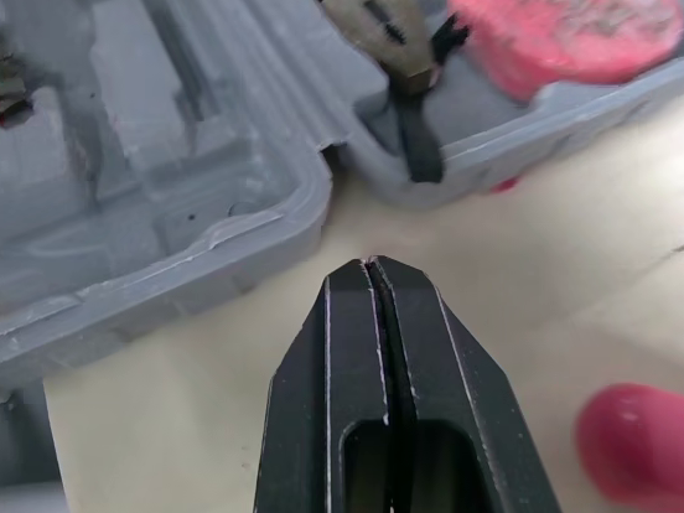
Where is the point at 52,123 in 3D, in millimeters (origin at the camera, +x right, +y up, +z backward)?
(-71, 33, -115)

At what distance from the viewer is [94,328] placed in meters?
0.089

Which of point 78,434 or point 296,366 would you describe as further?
point 78,434

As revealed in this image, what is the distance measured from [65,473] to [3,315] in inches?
1.53

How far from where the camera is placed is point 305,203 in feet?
0.332

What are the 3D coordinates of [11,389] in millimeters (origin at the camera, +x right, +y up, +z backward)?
(-65, -26, -93)

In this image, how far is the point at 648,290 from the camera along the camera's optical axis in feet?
0.373

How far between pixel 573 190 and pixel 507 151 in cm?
2.7

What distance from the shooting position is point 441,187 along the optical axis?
11.4cm

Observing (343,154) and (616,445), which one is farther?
(343,154)

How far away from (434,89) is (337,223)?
0.054 meters

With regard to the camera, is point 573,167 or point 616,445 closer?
point 616,445

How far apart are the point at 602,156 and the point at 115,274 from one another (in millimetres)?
129

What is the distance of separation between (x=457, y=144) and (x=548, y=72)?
3.8cm

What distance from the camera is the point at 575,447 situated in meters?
0.096

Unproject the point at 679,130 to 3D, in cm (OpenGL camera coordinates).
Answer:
(9.5, 3.5, -13.8)

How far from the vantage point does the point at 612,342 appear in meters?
0.107

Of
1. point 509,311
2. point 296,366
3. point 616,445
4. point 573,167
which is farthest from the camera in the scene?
point 573,167

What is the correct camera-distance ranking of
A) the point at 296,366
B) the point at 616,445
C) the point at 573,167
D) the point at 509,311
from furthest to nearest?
the point at 573,167 > the point at 509,311 > the point at 616,445 > the point at 296,366

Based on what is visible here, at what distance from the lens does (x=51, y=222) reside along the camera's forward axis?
10.9cm

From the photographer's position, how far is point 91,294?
90 mm

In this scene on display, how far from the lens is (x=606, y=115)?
12.4 cm

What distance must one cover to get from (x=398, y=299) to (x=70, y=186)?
8.2 centimetres
